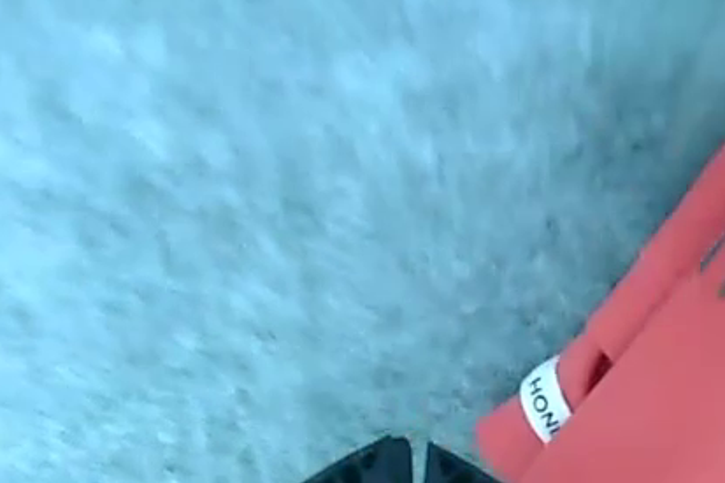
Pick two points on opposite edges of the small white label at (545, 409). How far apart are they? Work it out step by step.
Physical span ≈ 1.5 cm
Opposite edges: (537, 368), (552, 438)
Span in the image = √((552 − 537)² + (438 − 368)²) = 72 px
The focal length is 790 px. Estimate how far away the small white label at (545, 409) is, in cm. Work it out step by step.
Depth = focal length × physical span ÷ span in the image = 790 × 1.5 ÷ 72 = 16.5 cm
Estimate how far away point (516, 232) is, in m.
0.163
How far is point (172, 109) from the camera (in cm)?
15.5
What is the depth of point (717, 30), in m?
0.140
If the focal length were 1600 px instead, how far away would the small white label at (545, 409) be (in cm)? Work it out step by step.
Depth = focal length × physical span ÷ span in the image = 1600 × 1.5 ÷ 72 = 33.3 cm
